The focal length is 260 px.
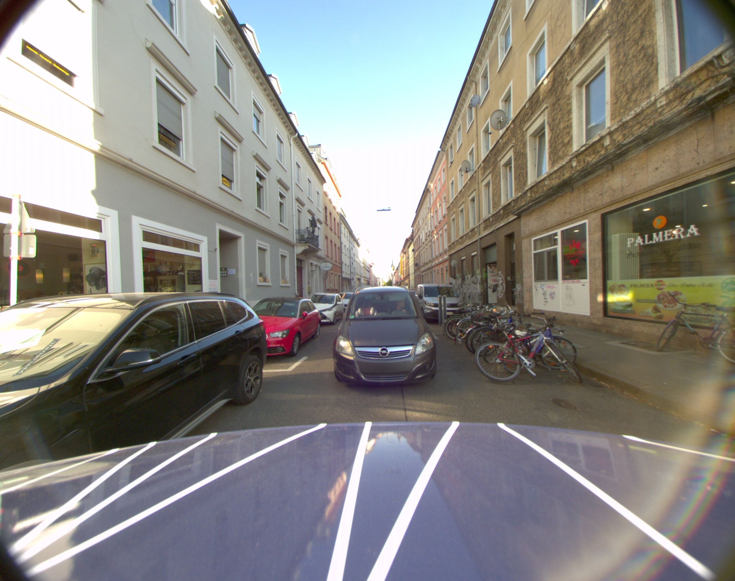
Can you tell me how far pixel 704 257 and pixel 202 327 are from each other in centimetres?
1437

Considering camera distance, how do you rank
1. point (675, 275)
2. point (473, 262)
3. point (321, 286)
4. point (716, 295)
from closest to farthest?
point (716, 295), point (675, 275), point (473, 262), point (321, 286)

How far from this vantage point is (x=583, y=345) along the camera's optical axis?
6504mm

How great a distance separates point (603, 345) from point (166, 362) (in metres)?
8.72

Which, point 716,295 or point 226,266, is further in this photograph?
point 226,266

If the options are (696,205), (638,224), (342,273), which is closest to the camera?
(696,205)

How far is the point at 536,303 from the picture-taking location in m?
10.1

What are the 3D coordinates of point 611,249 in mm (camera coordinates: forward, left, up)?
(6798, -6382, 1164)

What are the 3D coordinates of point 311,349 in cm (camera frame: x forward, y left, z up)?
(778, 174, -169)

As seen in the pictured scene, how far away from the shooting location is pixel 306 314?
780cm

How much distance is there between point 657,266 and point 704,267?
1.51 m

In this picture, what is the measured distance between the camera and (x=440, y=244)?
91.8ft

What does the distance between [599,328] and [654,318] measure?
58.9 inches

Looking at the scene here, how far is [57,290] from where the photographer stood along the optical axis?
8.80 metres

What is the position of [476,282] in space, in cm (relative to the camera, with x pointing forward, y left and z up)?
(1782, -740, 78)

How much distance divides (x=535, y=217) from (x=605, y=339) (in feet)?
16.8

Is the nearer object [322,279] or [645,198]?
[645,198]

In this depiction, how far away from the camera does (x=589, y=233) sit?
7.26m

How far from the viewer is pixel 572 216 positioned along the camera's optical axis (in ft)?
26.1

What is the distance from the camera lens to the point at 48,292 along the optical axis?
8578 mm

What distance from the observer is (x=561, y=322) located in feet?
28.3

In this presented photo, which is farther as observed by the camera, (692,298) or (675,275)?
(675,275)

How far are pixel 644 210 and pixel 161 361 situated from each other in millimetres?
9267
